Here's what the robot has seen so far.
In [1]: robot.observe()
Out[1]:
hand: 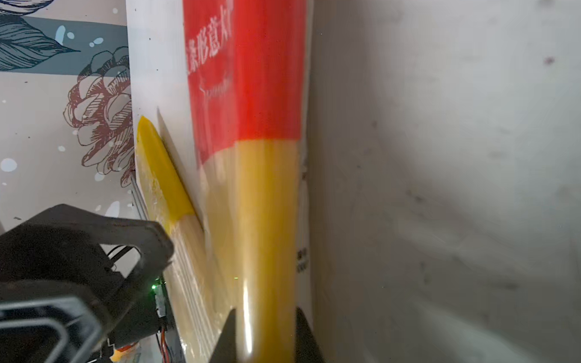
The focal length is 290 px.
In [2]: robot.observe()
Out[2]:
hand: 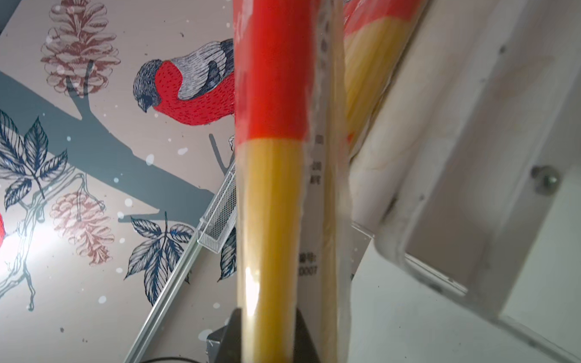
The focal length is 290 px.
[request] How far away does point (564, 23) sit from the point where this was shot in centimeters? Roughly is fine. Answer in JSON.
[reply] {"result_cm": 9}
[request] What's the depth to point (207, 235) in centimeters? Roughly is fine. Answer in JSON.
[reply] {"result_cm": 61}
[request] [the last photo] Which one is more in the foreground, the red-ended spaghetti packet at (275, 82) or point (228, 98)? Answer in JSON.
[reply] {"result": "red-ended spaghetti packet at (275, 82)"}
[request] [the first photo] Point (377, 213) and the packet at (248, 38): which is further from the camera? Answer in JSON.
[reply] {"result": "point (377, 213)"}
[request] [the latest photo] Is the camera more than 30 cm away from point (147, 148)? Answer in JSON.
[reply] {"result": true}
